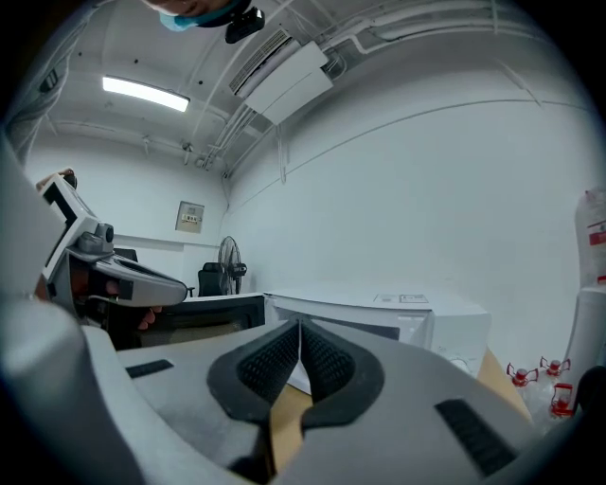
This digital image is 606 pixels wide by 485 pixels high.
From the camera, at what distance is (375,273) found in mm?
821

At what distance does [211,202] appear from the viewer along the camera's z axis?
241.7 centimetres

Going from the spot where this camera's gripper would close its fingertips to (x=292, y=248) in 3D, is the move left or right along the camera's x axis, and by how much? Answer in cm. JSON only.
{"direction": "left", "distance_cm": 9.2}

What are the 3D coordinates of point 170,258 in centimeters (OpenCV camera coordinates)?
(-218.2, 21.5, 186.9)

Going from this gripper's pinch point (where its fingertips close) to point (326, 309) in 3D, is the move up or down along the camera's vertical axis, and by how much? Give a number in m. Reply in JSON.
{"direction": "down", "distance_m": 0.062}

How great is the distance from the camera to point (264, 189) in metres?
1.78

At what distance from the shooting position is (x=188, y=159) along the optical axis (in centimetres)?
204.0

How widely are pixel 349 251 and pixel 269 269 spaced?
2.998 feet

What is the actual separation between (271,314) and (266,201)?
1.60 meters

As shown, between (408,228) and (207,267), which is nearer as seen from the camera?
(408,228)

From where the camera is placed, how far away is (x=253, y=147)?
200.9 centimetres

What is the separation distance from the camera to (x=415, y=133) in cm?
68.6

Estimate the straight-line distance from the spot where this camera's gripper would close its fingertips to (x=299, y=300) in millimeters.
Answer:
183

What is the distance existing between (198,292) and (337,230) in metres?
2.53

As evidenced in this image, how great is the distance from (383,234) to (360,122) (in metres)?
1.02

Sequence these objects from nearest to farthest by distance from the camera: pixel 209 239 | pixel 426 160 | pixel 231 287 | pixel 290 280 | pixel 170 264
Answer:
pixel 426 160 → pixel 290 280 → pixel 231 287 → pixel 170 264 → pixel 209 239

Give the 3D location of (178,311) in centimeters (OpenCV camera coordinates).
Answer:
(-22.6, 12.0, 19.8)

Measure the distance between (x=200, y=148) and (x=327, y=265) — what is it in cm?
290.1

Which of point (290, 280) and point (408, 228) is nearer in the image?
point (408, 228)

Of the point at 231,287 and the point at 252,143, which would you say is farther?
the point at 252,143

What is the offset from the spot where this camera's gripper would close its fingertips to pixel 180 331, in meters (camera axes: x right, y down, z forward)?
(-0.223, 0.109, 0.089)

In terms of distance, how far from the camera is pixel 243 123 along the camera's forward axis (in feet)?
5.35

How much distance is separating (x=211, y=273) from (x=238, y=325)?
2.29 meters

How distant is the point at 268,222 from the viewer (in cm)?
162.3

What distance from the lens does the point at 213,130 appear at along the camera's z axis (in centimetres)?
173.1

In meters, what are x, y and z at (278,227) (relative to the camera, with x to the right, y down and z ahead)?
(-0.252, -0.182, 1.484)

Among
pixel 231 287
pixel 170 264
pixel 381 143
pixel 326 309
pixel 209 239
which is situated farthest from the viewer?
pixel 209 239
